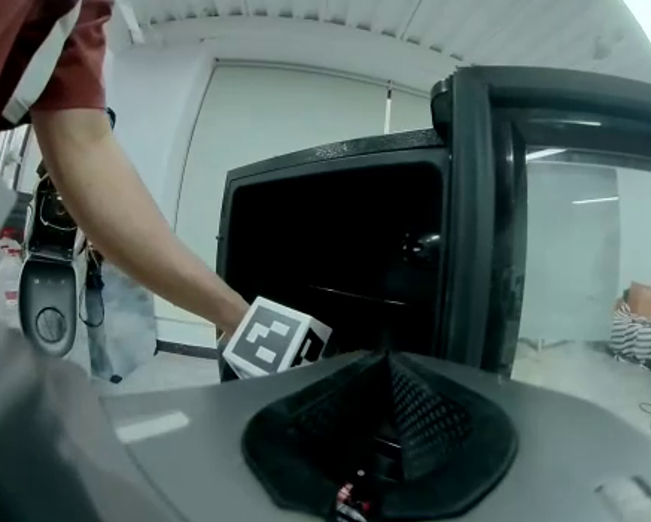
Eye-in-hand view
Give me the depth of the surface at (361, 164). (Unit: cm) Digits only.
20.4

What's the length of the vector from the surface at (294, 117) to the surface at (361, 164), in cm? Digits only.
219.3

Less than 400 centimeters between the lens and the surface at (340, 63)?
yep

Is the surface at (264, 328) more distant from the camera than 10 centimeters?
yep

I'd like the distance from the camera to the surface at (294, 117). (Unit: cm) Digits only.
195.8

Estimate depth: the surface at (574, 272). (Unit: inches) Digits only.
3.1

